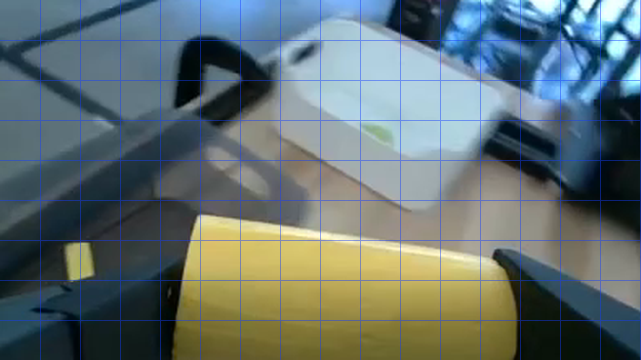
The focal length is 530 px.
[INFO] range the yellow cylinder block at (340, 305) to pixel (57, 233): 32.3 centimeters.
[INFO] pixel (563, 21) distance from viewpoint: 279.2 centimeters.
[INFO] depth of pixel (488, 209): 52.2 centimeters.
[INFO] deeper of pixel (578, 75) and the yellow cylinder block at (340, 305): Pixel (578, 75).
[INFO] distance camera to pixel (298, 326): 9.1 centimeters.
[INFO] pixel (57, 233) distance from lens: 35.5 centimeters.
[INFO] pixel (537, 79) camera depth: 262.9 centimeters.
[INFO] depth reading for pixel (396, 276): 9.6 centimeters.
